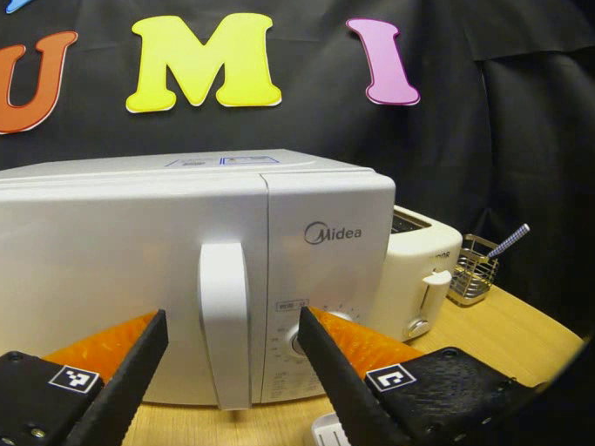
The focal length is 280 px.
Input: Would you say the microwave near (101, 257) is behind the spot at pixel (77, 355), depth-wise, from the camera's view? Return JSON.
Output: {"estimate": true}
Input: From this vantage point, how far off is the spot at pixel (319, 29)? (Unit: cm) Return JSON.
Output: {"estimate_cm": 53.1}
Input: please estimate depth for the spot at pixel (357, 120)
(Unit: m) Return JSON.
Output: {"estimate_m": 0.612}
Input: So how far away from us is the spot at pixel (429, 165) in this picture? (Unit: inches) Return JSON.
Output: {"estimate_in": 26.7}
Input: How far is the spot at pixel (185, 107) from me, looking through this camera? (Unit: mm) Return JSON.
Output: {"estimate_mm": 492}
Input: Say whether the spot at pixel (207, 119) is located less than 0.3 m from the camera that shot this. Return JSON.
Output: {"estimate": false}
